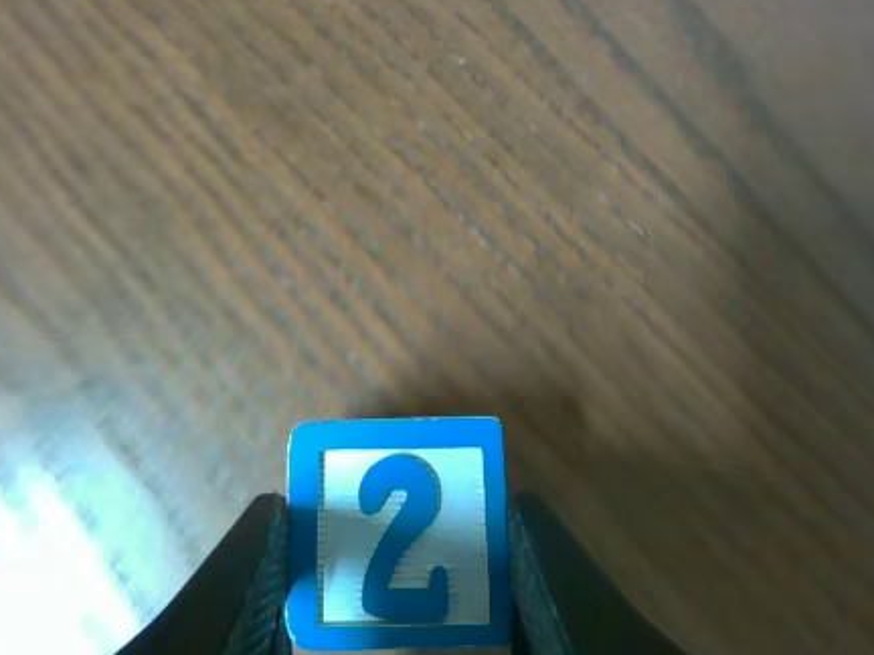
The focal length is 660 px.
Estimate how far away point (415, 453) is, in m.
0.088
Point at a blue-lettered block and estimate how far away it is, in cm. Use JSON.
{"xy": [397, 480], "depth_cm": 8.7}
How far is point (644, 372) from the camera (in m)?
0.128
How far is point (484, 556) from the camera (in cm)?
8.5
